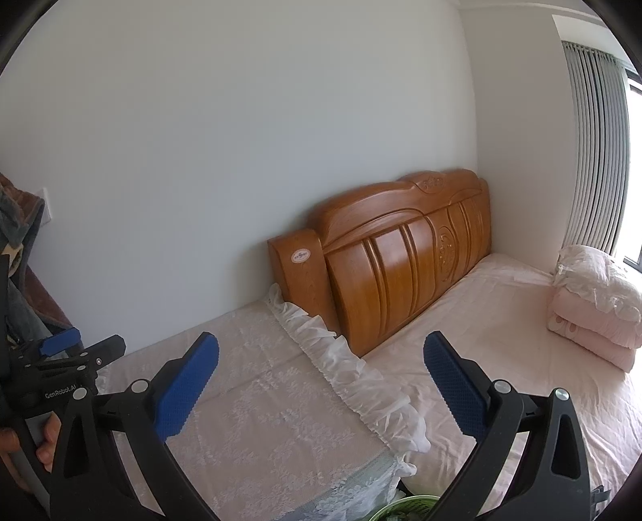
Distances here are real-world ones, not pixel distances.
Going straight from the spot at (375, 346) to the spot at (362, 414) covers 55.1 cm.
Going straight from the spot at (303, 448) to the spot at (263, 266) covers 54.0 cm.
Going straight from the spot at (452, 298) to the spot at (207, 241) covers 109.4 cm.
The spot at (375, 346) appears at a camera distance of 91.6 cm.
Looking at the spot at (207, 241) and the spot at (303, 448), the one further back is the spot at (207, 241).
